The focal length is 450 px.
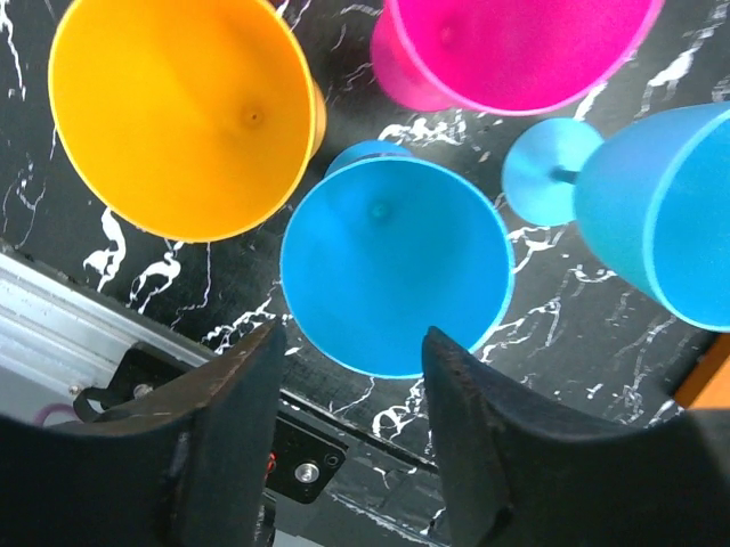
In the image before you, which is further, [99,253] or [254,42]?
[99,253]

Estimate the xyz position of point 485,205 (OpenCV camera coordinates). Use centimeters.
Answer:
(4.5, -2.5, 15.6)

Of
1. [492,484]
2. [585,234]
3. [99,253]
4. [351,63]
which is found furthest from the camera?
[99,253]

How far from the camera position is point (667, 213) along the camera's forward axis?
0.224 m

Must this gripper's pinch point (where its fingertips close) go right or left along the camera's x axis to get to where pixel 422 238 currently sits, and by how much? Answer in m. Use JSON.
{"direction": "right", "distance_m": 0.035}

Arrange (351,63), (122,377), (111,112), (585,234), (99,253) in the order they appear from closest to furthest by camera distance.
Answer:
1. (111,112)
2. (585,234)
3. (351,63)
4. (99,253)
5. (122,377)

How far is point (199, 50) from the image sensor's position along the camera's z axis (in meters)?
0.188

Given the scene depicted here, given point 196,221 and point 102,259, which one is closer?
point 196,221

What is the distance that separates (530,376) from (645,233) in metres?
0.231

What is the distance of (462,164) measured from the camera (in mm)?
307

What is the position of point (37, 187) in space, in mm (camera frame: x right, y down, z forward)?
(-220, -61, 304)

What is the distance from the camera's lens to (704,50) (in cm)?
28.8

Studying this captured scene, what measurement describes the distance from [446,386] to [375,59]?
0.777 ft

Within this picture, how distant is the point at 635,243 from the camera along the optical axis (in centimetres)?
16.3

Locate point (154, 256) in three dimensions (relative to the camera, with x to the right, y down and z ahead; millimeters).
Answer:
(-146, -14, 322)

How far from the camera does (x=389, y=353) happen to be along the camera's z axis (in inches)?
7.04

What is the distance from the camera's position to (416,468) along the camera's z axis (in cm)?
39.2

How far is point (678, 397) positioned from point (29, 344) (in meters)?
0.524

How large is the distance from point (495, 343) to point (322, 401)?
0.146 meters

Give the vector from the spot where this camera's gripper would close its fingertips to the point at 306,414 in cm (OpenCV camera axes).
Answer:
(-4.0, 9.5, 22.1)

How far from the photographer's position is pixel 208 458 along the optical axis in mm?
81

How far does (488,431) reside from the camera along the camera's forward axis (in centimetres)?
7.8

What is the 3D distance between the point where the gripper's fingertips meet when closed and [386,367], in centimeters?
3.0

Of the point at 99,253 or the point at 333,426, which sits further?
the point at 333,426

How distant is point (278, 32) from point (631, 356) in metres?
0.360

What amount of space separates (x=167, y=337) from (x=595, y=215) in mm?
303

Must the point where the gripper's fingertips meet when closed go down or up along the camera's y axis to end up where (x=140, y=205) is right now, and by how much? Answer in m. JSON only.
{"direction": "up", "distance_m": 0.043}
